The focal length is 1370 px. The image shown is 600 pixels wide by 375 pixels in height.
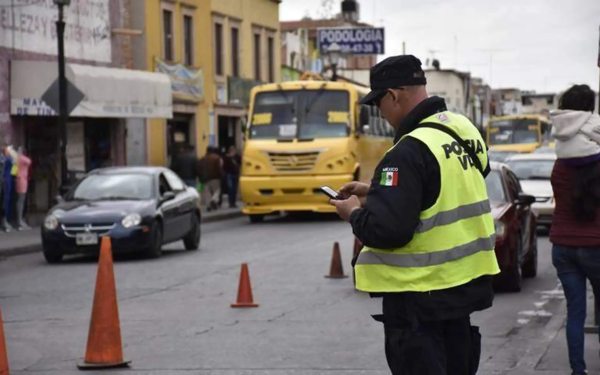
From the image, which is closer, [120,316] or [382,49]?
[120,316]

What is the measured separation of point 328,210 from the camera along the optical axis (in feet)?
104

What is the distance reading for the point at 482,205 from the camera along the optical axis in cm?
547

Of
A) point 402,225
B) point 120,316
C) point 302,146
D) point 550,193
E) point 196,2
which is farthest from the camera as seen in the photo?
point 196,2

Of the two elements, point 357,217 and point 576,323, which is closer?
point 357,217

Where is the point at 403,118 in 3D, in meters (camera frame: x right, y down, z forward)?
(0.41, -0.28, 5.43)

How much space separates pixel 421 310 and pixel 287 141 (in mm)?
27084

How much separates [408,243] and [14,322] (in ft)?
28.4

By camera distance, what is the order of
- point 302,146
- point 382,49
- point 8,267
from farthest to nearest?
point 382,49
point 302,146
point 8,267

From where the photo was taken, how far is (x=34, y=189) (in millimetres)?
31094

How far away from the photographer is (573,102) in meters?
8.88

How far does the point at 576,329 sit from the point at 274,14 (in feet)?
146

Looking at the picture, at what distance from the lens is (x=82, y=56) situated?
34.5 meters

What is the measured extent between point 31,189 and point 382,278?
26.4 m

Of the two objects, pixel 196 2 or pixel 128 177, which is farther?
pixel 196 2

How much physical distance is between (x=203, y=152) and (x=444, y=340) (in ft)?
127

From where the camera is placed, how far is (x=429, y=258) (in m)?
5.29

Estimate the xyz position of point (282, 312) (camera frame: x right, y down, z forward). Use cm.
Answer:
(-17, 125, 1362)

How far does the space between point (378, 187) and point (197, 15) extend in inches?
1539

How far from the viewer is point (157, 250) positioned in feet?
69.2

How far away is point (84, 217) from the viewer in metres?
20.4

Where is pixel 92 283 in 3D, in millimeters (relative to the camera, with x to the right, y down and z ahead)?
(-2607, 1213, 17188)

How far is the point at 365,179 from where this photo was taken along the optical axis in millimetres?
34250
